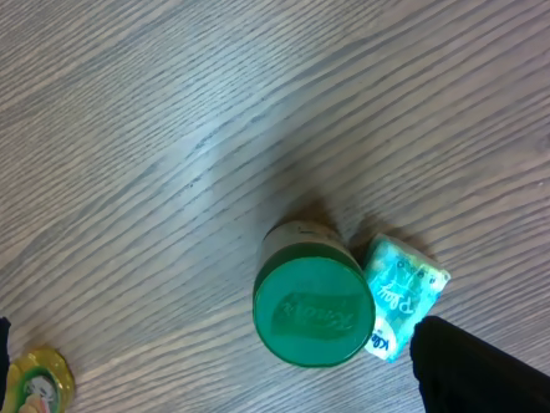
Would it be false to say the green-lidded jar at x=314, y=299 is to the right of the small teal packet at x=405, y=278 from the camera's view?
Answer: yes
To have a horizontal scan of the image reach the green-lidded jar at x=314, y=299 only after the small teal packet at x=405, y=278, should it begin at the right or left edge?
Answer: right
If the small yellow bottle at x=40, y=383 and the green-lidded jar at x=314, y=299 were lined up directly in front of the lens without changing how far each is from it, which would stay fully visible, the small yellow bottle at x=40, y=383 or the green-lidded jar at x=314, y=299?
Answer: the green-lidded jar
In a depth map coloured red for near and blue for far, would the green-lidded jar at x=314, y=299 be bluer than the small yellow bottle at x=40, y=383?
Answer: no
